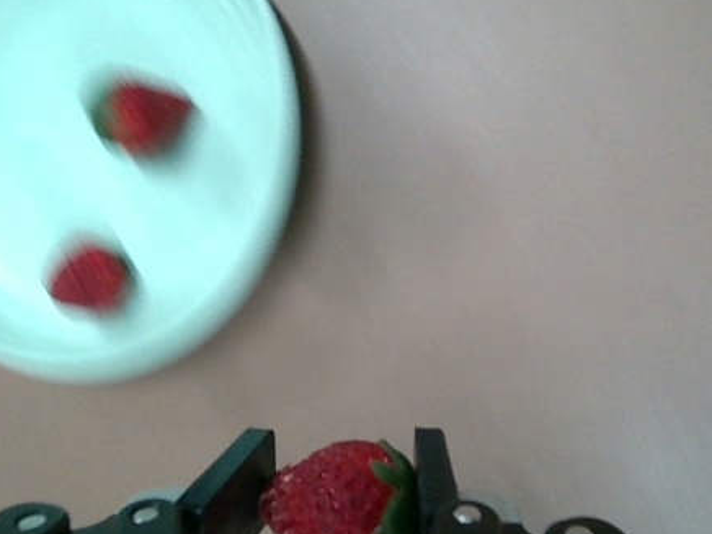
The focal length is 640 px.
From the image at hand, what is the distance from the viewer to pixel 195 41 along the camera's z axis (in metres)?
0.26

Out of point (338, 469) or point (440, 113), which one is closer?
point (338, 469)

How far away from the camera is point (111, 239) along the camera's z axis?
0.27 meters

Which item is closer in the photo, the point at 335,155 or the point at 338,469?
the point at 338,469

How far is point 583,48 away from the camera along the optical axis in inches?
8.95

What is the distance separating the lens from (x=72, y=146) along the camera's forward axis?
0.27m

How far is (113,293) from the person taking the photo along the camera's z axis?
0.26m

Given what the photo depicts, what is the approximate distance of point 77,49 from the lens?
27.0 cm

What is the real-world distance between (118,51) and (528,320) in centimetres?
20.2

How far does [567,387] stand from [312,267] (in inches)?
4.34

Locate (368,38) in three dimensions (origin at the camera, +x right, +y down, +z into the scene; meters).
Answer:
(0.005, -0.090, 0.245)

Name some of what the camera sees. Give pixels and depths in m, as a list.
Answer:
- held strawberry (337,511): 0.133 m

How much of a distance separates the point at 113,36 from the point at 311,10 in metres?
0.09

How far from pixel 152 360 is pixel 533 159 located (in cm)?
16.9

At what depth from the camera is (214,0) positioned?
0.25 meters

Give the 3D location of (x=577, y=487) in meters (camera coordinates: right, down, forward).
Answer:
(0.085, 0.085, 0.242)

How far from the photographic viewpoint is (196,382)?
0.28 metres

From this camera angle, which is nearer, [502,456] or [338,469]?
[338,469]
